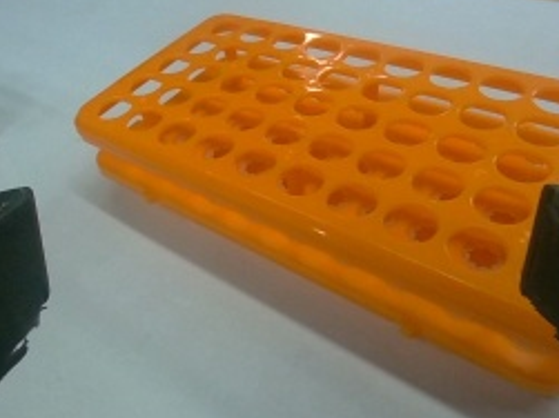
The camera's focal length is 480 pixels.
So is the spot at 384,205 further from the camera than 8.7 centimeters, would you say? yes
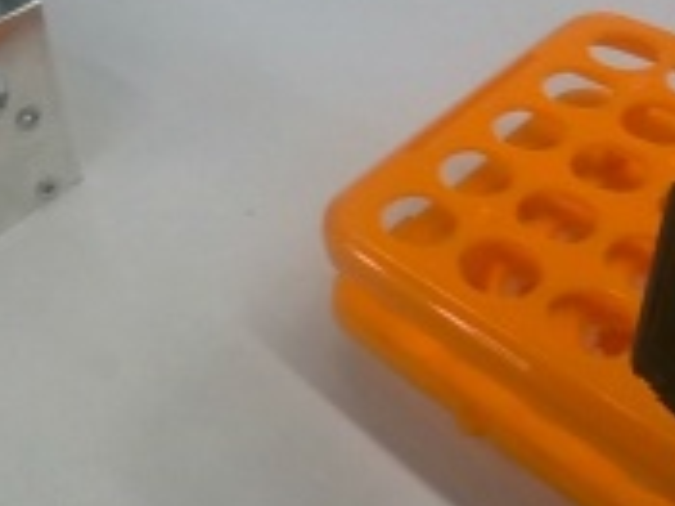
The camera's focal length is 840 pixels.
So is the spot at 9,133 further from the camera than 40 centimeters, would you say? no
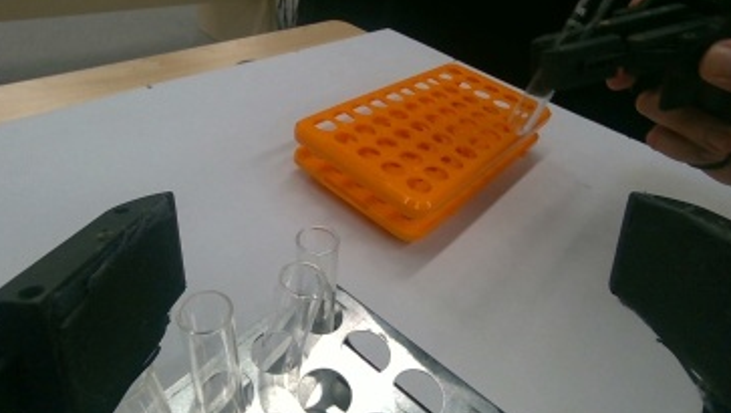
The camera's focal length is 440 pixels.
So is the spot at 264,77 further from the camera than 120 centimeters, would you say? no
